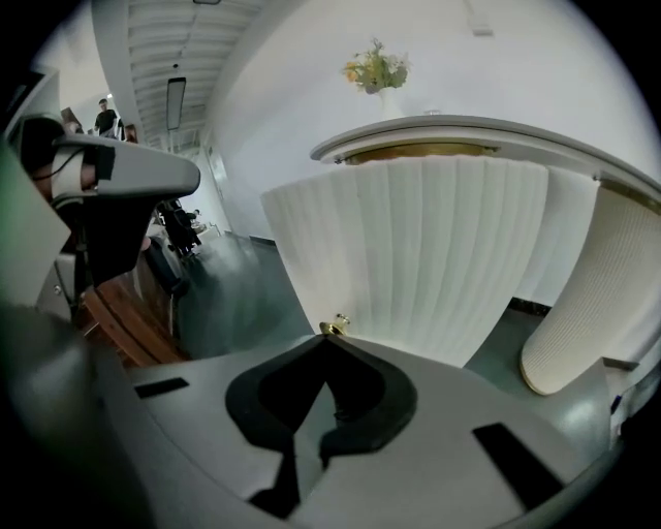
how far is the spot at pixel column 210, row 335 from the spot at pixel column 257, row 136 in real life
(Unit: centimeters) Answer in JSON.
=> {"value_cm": 176.3}
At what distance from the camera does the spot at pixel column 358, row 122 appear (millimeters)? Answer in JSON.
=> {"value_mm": 660}
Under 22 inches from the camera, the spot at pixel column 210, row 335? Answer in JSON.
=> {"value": false}
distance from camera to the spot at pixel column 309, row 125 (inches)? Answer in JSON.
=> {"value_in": 33.2}
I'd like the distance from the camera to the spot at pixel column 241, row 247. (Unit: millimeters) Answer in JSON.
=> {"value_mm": 2332}
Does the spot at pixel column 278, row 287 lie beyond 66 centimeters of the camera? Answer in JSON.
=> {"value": true}
